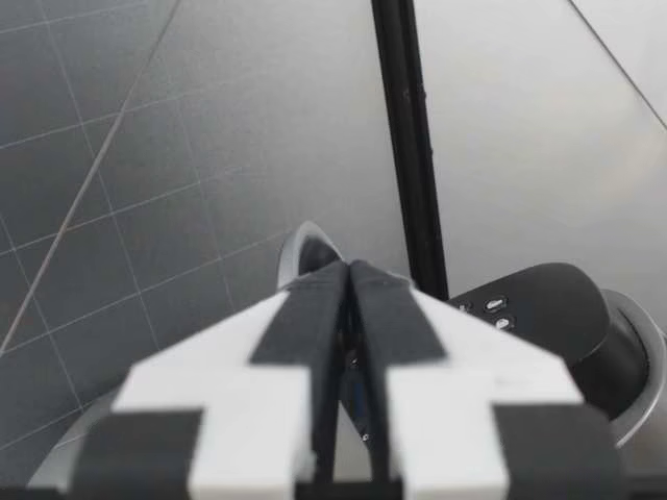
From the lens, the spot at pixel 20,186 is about 310 mm away.
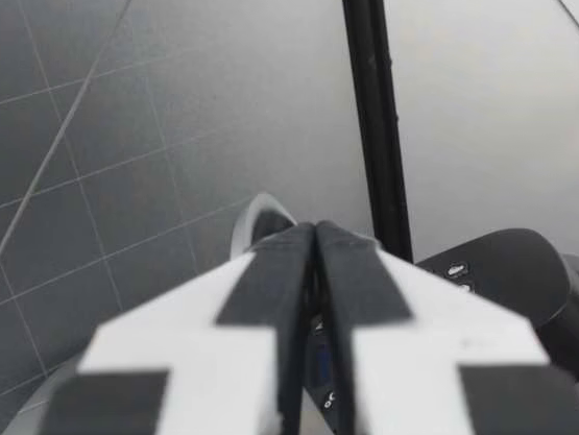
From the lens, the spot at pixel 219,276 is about 87 mm away.
